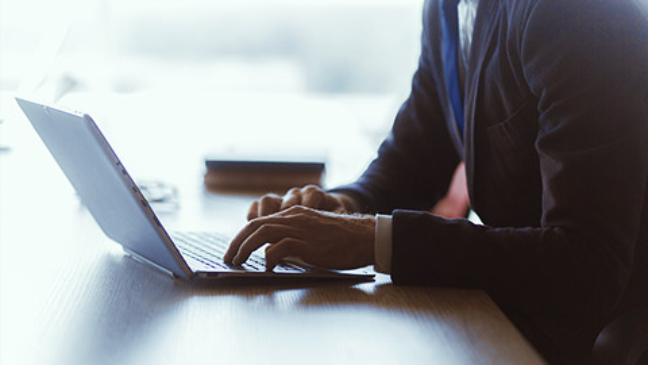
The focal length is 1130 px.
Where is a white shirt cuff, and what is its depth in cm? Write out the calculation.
Pixel: (382, 244)
Endpoints: (382, 215), (382, 272)
Span in the image = 272 − 215 = 57 px
Physical span ≈ 6.3 cm
Distance from the camera = focal length × physical span ÷ span in the image = 1130 × 6.3 ÷ 57 = 124.9 cm
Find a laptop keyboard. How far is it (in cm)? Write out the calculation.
Pixel: (216, 252)
Endpoints: (172, 238), (293, 271)
Span in the image = √((293 − 172)² + (271 − 238)²) = 125 px
Physical span ≈ 14.9 cm
Distance from the camera = focal length × physical span ÷ span in the image = 1130 × 14.9 ÷ 125 = 134.7 cm
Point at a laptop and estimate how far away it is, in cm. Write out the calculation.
Pixel: (138, 211)
Endpoints: (16, 100), (367, 279)
Span in the image = √((367 − 16)² + (279 − 100)²) = 394 px
Physical span ≈ 43.2 cm
Distance from the camera = focal length × physical span ÷ span in the image = 1130 × 43.2 ÷ 394 = 123.9 cm
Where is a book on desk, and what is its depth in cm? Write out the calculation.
Pixel: (261, 173)
Endpoints: (205, 175), (324, 171)
Span in the image = √((324 − 205)² + (175 − 171)²) = 119 px
Physical span ≈ 19.1 cm
Distance from the camera = focal length × physical span ÷ span in the image = 1130 × 19.1 ÷ 119 = 181.4 cm
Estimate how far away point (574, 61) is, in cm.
124.1
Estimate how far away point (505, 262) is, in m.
1.24
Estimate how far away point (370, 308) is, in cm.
116.3
